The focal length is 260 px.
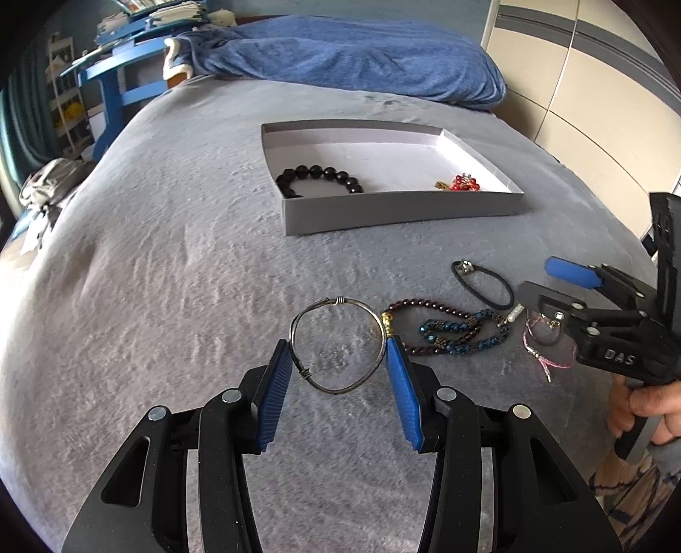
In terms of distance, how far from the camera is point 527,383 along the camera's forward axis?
14.0cm

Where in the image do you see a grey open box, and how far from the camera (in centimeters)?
[400, 211], 21.6 centimeters

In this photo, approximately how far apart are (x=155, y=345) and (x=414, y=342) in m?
0.16

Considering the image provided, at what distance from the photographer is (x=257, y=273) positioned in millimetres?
178

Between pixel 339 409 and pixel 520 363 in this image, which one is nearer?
pixel 339 409

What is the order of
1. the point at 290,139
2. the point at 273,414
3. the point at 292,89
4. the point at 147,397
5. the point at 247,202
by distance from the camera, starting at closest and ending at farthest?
the point at 273,414 < the point at 147,397 < the point at 247,202 < the point at 290,139 < the point at 292,89

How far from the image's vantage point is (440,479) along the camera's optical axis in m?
0.04

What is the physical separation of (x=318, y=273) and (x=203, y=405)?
11.5 centimetres

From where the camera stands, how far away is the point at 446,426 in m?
0.06

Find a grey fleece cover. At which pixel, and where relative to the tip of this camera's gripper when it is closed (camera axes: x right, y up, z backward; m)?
(170, 255), offset (-0.134, 0.055, -0.046)

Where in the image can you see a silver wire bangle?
(336, 345)

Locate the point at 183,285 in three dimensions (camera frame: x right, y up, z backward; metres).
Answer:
(-0.111, -0.003, -0.162)

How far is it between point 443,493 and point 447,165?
392 millimetres

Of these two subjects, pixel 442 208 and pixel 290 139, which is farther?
pixel 290 139

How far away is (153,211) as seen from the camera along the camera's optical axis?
0.667ft

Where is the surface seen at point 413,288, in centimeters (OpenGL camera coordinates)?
(5.3, -0.5, -18.6)

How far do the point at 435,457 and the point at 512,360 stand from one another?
0.09 metres

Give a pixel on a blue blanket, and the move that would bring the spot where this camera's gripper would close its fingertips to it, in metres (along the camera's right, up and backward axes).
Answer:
(362,55), offset (0.080, 0.862, -0.566)

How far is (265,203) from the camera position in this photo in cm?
22.9

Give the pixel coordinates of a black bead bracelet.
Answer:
(319, 179)

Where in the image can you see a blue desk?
(111, 72)

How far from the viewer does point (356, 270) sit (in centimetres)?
19.0

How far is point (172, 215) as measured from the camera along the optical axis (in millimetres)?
205
